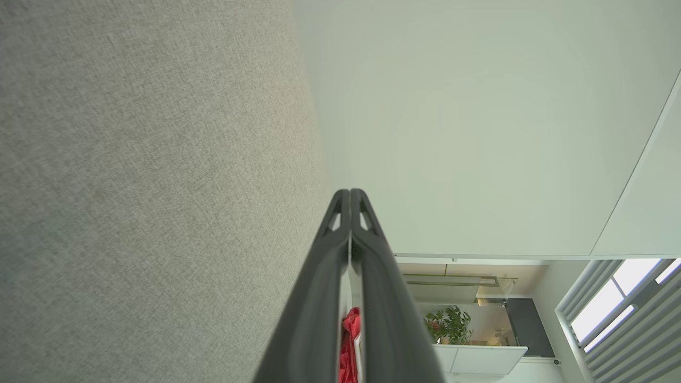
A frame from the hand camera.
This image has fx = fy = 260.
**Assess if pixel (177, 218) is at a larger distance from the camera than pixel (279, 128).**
no

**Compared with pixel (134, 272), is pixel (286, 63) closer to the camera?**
no

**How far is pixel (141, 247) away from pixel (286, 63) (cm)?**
24.2

